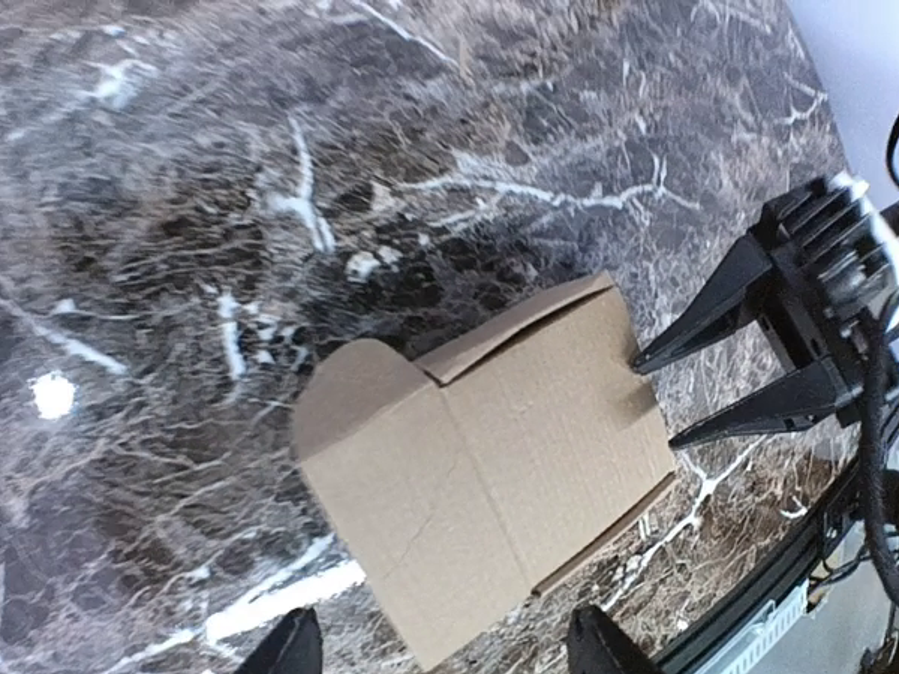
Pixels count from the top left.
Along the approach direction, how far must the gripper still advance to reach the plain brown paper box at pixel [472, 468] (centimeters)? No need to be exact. 10 cm or so.
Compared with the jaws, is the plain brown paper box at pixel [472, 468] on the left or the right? For the plain brown paper box at pixel [472, 468], it's right.
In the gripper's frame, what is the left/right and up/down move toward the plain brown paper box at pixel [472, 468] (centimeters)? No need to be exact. The in-plane displacement from the gripper axis to the plain brown paper box at pixel [472, 468] amounts to 1 cm to the right and 3 cm down.
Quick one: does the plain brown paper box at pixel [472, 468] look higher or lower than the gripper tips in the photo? In the photo, the plain brown paper box at pixel [472, 468] appears higher than the gripper tips.
